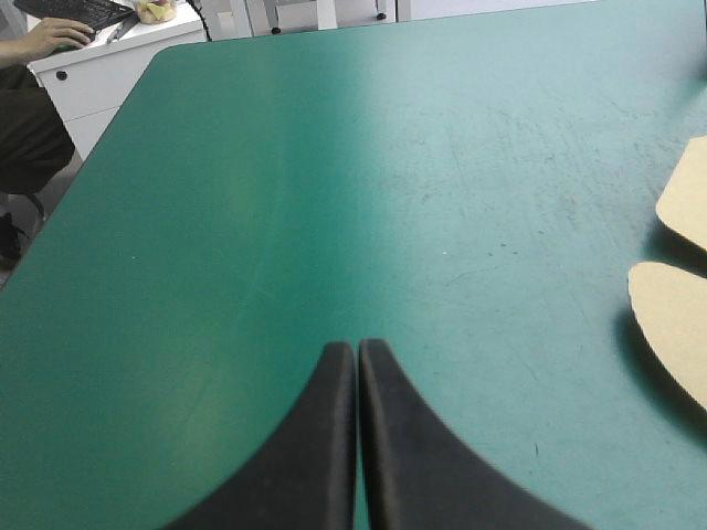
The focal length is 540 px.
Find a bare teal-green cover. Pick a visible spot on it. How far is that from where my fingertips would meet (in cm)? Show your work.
Where the fingertips would meet: pixel (356, 381), depth ≈ 12.0 cm
Bare teal-green cover: pixel (365, 188), depth ≈ 43.6 cm
Ahead = object depth − fingertip depth = 43.6 − 12.0 = 31.6 cm
Right of the fingertips ≈ 1.1 cm
Down from the fingertips ≈ -7.1 cm
Straight-line distance = √(ahead² + right² + down²) = √(31.6² + 1.1² + (-7.1)²) = 32.4 cm
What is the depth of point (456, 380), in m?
0.301
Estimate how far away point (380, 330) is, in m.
0.330
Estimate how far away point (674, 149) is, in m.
0.433
